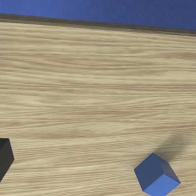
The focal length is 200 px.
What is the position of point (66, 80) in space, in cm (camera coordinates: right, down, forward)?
(-2.6, -1.5, 17.0)

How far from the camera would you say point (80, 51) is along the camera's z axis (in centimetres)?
16.1

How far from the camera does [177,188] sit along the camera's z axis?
0.903 feet

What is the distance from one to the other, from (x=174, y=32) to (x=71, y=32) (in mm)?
86

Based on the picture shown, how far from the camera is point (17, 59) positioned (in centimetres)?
15.6

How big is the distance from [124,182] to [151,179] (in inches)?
1.83

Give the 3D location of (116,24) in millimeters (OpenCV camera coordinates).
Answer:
(17, -63, 174)

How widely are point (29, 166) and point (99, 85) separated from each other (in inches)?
4.32

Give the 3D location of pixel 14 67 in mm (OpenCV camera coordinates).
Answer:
(-63, -23, 158)

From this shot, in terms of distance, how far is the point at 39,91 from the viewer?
0.561 ft

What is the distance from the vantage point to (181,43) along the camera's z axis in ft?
0.562

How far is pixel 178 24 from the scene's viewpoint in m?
1.007

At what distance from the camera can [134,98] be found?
0.625ft

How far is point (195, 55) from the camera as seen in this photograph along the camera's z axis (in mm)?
179

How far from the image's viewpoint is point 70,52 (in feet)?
0.523
